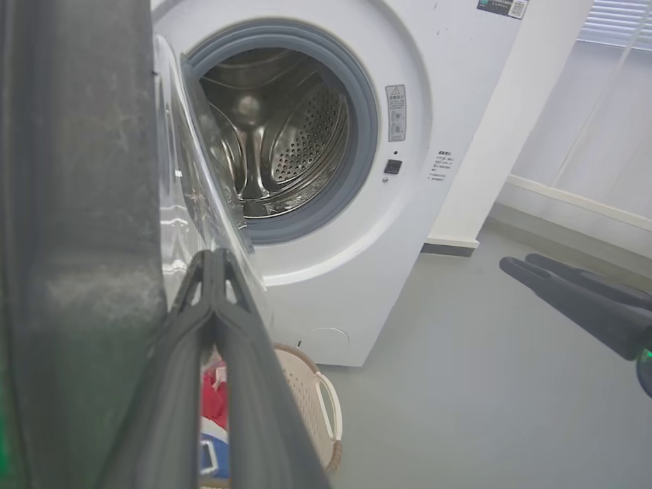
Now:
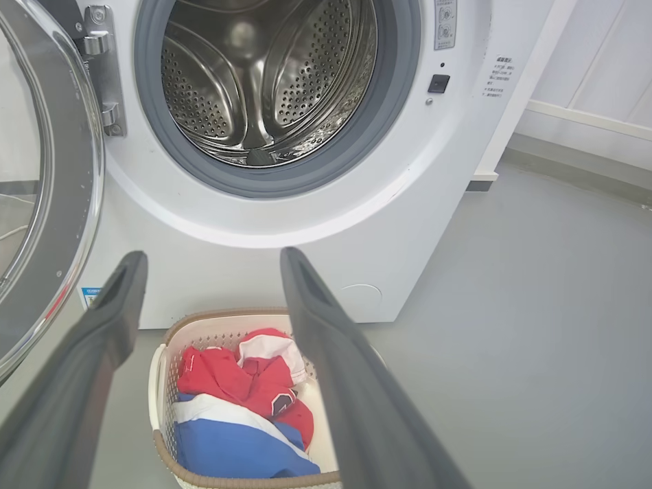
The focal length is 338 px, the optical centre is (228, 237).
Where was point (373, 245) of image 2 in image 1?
[340, 293]
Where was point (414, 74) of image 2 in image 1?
[373, 157]
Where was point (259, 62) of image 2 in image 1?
[260, 128]
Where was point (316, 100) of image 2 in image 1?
[308, 163]
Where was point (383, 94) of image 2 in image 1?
[348, 170]
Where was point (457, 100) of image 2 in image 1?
[408, 181]
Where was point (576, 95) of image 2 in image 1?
[559, 176]
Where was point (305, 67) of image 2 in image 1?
[299, 136]
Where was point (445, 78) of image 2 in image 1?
[398, 163]
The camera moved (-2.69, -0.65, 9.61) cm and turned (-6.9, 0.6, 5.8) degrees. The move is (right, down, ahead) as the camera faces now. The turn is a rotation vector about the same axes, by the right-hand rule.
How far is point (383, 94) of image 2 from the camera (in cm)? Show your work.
Match in image 1: (348, 170)
Lens distortion: small
Without the rotation = (348, 170) rotated by (6.9, -0.6, -5.8) degrees = (338, 115)
Shift in x = 338 − 383 = -45 px
Pixels from centre = 338 − 228 = 110 px
Depth = (focal length × move right − pixels from centre × move ahead) ÷ shift = (338 × (-2.69) − 110 × 9.61) ÷ (-45) = (-909.22 − 1057.1) ÷ (-45) = -1966.32 ÷ (-45) = 43.7 cm
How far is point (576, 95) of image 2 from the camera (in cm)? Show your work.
Match in image 1: (559, 176)
Lens distortion: too large to triangulate
Estimated depth ≈ 138.0 cm
